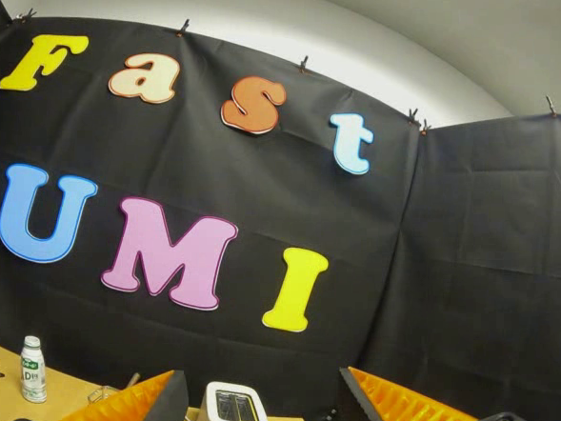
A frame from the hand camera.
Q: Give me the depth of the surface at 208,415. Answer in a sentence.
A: The surface at 208,415 sits 453 mm from the camera.
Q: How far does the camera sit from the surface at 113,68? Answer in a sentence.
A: From the viewpoint of this photo, the surface at 113,68 is 865 mm away.
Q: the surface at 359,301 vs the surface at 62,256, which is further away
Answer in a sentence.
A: Depth comparison of the surface at 359,301 and the surface at 62,256: the farther is the surface at 359,301.
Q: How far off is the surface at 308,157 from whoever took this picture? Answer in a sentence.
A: The camera sees the surface at 308,157 at a depth of 1064 mm.
